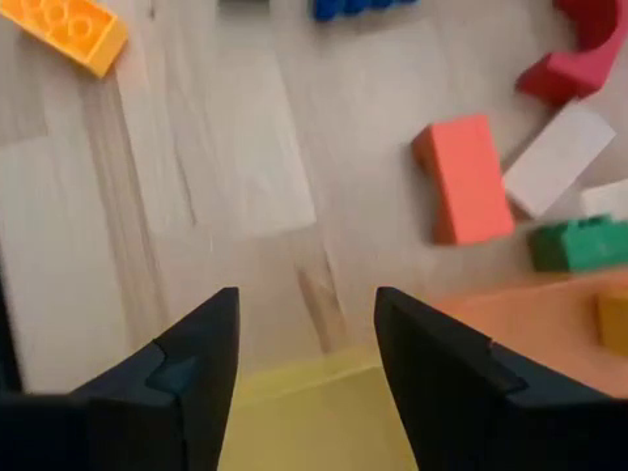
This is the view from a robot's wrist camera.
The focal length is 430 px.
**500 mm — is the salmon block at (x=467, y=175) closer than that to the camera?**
Yes.

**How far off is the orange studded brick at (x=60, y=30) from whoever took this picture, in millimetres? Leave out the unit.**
219

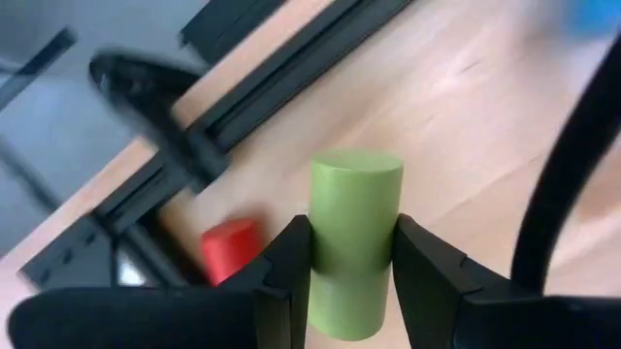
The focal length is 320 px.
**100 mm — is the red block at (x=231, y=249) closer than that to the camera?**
No.

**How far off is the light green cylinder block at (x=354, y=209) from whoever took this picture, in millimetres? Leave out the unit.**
87

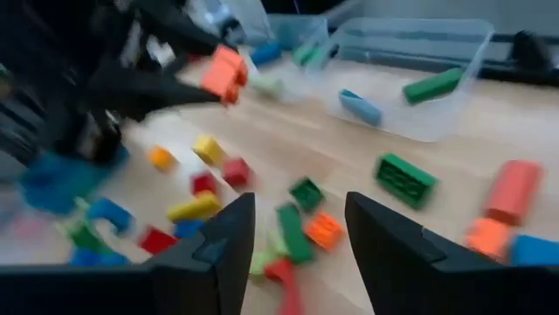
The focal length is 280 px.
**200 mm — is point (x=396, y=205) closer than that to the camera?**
No.

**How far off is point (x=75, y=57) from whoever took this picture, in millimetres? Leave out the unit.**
199

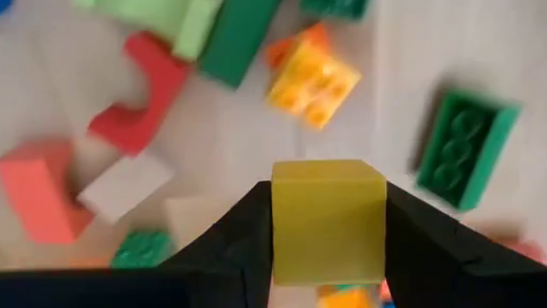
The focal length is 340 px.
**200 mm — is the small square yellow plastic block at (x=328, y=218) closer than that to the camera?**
Yes.

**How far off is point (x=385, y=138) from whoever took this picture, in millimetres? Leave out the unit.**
208

